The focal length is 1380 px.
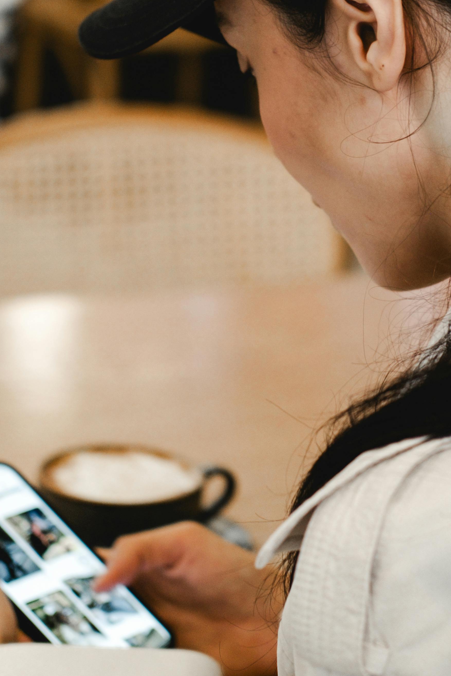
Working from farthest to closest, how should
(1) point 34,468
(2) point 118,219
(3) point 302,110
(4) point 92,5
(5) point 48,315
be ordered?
(4) point 92,5, (2) point 118,219, (5) point 48,315, (1) point 34,468, (3) point 302,110

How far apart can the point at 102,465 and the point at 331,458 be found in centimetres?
37

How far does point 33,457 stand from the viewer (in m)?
1.09

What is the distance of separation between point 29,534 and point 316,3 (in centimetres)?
42

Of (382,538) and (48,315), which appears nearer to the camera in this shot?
(382,538)

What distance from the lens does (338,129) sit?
2.37ft

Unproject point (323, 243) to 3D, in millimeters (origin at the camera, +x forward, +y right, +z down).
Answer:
(1749, 125, -120)

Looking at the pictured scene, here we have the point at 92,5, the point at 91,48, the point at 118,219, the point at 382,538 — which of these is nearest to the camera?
the point at 382,538

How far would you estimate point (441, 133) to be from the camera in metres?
0.69

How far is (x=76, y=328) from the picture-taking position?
1344 mm

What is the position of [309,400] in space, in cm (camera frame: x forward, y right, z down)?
(121, 7, 5)

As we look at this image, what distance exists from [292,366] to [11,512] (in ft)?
1.33

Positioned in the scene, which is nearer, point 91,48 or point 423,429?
point 423,429

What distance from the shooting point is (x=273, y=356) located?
1.30 meters

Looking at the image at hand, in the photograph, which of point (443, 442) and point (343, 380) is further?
point (343, 380)

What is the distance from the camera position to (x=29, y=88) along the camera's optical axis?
4022 mm

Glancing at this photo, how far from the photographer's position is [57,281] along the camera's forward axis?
5.54 feet

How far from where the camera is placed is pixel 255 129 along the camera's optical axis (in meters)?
1.97

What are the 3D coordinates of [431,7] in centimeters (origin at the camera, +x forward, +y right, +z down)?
(66, 10, -16)

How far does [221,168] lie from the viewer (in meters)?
1.71

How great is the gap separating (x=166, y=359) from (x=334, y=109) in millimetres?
591

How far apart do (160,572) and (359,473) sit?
1.21ft

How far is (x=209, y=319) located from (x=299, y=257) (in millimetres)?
384
